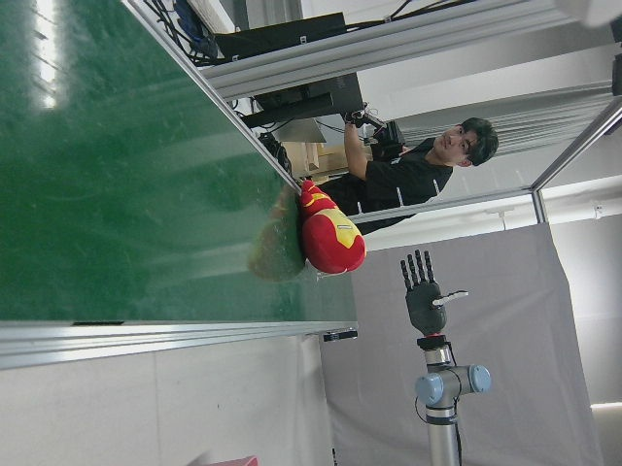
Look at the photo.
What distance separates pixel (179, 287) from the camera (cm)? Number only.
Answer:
36
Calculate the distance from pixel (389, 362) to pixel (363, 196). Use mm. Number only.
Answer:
709
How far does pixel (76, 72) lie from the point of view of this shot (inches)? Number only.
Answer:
11
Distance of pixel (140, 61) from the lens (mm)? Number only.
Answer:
360
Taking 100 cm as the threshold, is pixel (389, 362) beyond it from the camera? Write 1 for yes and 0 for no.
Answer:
1
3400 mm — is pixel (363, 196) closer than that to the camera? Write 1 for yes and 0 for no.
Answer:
1
